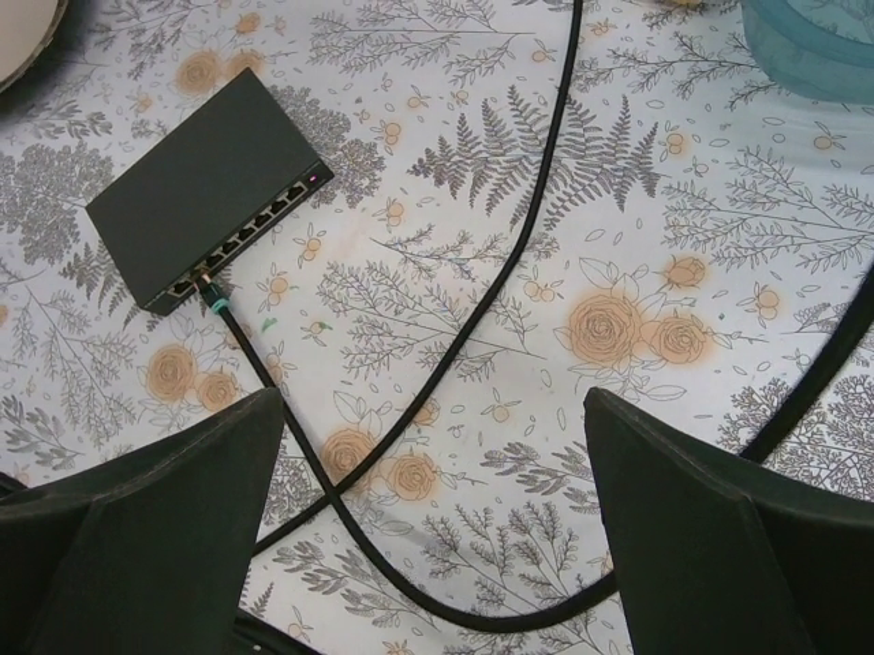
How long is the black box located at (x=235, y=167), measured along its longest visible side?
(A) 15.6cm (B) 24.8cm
A
